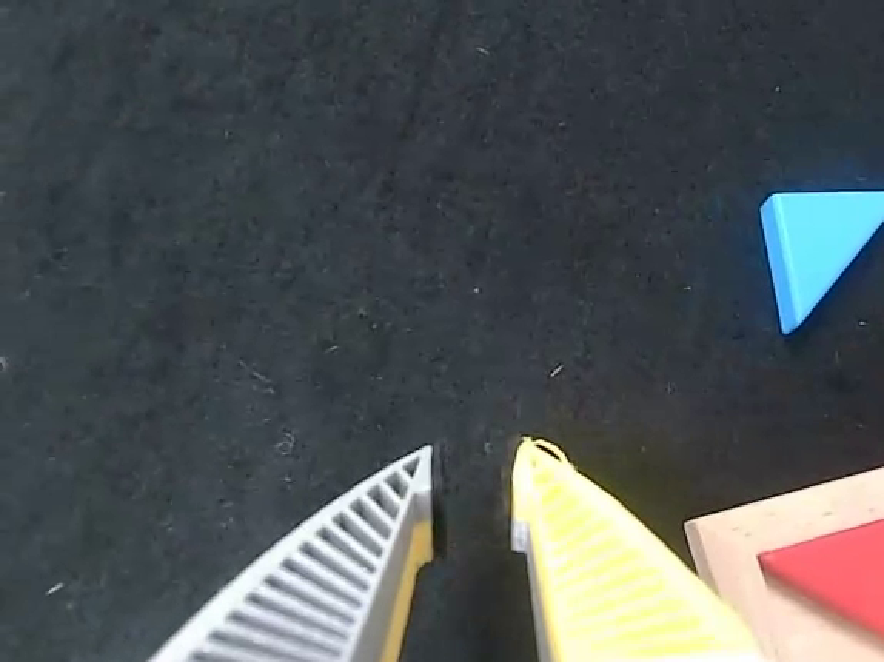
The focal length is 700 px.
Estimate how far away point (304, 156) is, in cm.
17.8
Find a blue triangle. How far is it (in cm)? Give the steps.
Position in the image: (817, 248)
Opposite edges: (766, 200), (847, 266)
Size in pixels = sqrt((847 - 766)^2 + (266 - 200)^2) = 104 px
Actual size ≈ 2.4 cm
Depth = focal length * actual size / size in pixels = 700 * 2.4 / 104 = 16.2 cm
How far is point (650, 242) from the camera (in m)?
0.173
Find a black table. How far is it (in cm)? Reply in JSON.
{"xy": [233, 185], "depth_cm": 17.4}
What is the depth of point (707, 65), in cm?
18.9
